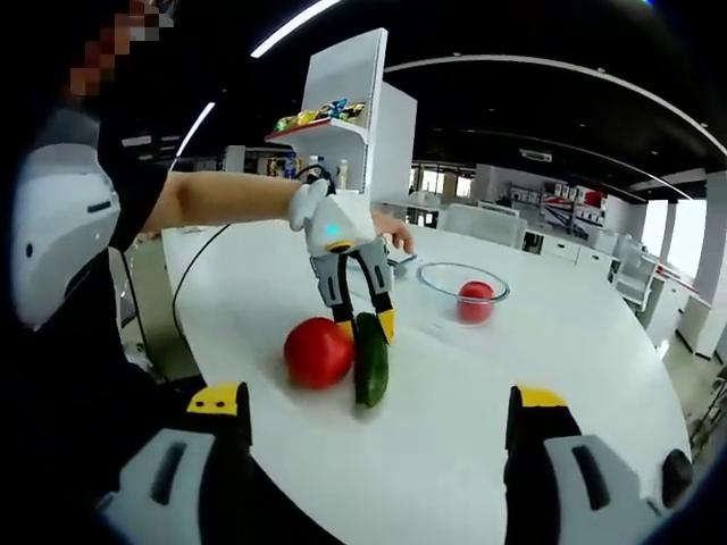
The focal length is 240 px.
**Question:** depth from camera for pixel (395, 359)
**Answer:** Pixel (395, 359) is at a depth of 29.8 cm.

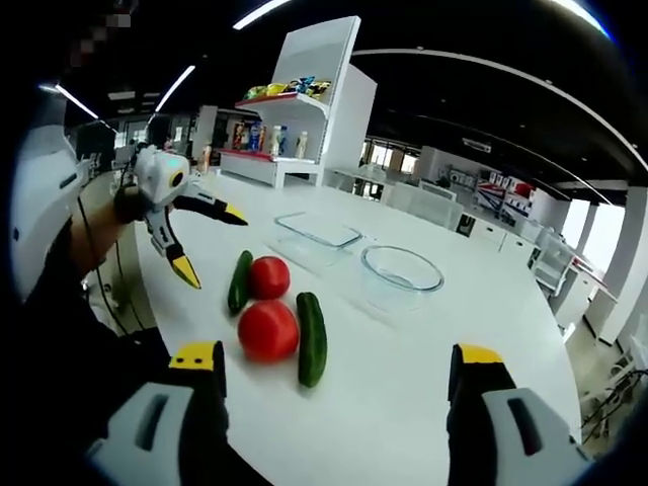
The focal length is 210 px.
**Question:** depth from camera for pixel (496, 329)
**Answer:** Pixel (496, 329) is at a depth of 33.7 cm.

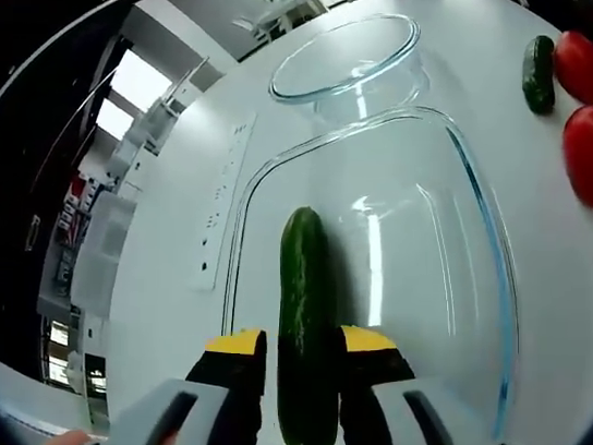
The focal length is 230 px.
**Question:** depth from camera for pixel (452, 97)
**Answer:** Pixel (452, 97) is at a depth of 15.5 cm.

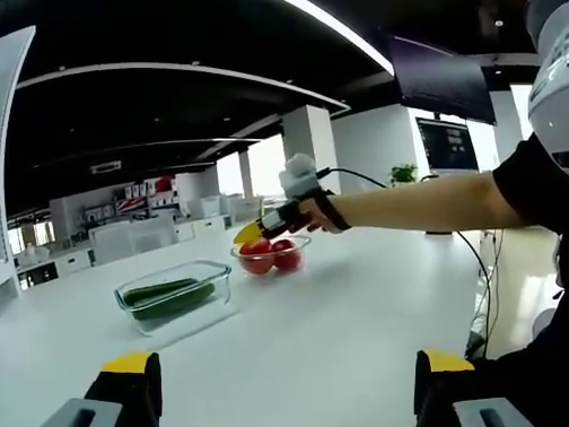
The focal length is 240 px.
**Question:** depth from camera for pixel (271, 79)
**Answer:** Pixel (271, 79) is at a depth of 325.4 cm.

